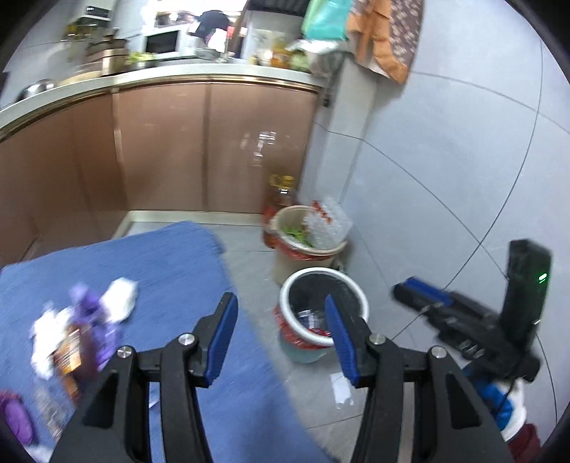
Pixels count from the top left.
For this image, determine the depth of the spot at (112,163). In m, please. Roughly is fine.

Roughly 0.73 m.

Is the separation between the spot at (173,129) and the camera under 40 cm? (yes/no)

No

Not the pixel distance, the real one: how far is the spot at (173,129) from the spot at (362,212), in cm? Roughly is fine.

About 83 cm.

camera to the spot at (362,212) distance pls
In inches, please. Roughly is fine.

Roughly 29 in from the viewpoint.

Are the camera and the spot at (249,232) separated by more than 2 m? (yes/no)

No

